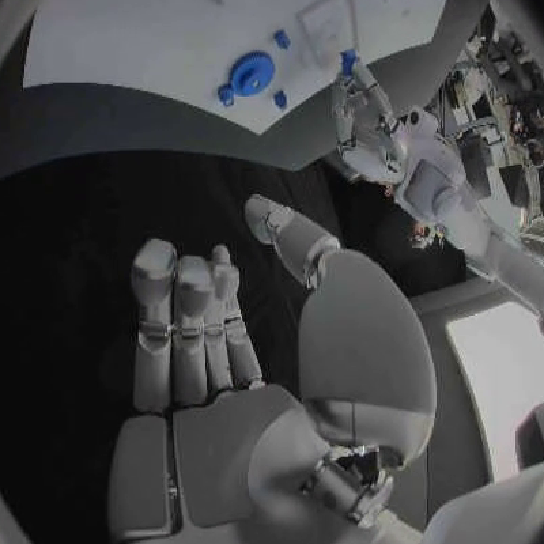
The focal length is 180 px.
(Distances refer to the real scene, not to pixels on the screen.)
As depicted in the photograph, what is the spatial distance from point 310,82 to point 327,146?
0.41 meters

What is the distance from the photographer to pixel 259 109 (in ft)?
0.92

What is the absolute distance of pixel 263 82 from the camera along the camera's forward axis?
19.4 centimetres

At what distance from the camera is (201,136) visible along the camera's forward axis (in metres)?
0.29

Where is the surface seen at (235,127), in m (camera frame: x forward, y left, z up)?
(0.308, 0.067, 0.223)

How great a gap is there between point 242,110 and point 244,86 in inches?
3.28

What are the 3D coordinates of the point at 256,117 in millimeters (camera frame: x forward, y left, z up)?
(300, 27, 232)

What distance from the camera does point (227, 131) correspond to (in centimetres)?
30.8

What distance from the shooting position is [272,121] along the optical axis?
13.26 inches

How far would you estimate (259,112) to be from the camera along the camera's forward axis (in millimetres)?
287

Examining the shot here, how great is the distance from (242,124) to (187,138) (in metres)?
0.10

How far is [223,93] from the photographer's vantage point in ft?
0.64

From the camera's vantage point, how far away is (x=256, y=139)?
15.25 inches

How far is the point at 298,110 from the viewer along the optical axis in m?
0.34

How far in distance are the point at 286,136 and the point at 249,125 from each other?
0.15m

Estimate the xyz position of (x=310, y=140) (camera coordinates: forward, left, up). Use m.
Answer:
(0.521, -0.124, 0.332)

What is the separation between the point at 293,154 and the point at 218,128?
0.36m
